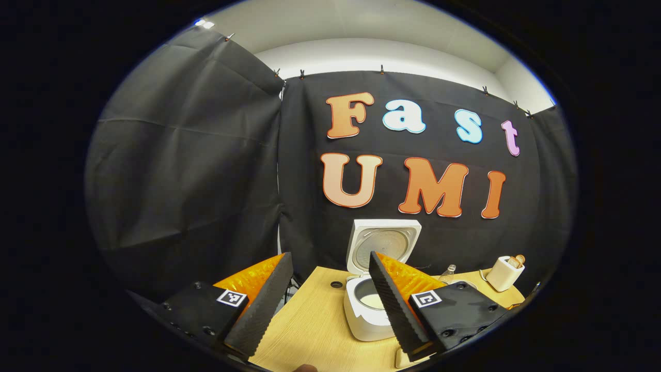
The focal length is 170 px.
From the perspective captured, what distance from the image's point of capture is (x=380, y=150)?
78.1cm

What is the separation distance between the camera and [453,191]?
0.665m

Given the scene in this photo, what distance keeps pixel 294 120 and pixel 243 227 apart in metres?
0.753

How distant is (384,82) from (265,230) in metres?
1.201

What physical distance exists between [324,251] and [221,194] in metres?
0.699

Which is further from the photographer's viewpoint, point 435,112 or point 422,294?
point 435,112

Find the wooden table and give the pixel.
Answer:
(315, 325)

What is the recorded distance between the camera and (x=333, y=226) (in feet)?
2.916

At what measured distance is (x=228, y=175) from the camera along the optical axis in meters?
0.616

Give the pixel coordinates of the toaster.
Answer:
[503, 273]

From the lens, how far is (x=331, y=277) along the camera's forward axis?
27.69 inches

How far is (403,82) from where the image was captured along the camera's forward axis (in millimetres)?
730

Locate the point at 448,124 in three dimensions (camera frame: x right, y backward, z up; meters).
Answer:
(0.625, -0.663, 0.383)

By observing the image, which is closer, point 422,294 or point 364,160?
point 422,294

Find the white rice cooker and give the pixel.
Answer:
(356, 316)

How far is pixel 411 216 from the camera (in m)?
0.738

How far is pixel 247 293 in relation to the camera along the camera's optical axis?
72mm

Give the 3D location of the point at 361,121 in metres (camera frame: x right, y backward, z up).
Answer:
(0.159, -0.809, 0.400)

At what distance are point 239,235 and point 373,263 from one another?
0.745 metres

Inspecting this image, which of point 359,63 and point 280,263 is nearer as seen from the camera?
point 280,263
